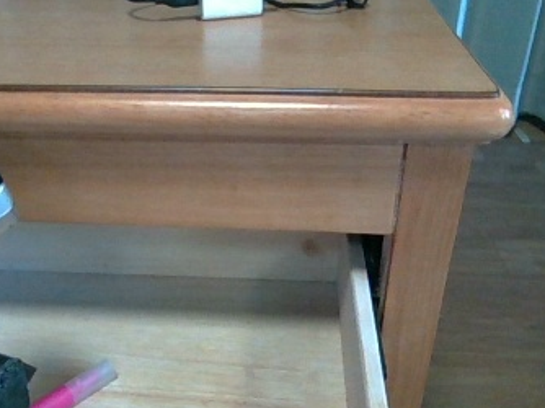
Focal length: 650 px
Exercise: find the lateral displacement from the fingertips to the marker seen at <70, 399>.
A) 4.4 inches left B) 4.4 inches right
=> A) 4.4 inches left
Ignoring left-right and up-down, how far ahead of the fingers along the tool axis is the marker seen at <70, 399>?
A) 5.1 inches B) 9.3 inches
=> B) 9.3 inches
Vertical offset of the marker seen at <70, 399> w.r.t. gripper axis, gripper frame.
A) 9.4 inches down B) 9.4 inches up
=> A) 9.4 inches down
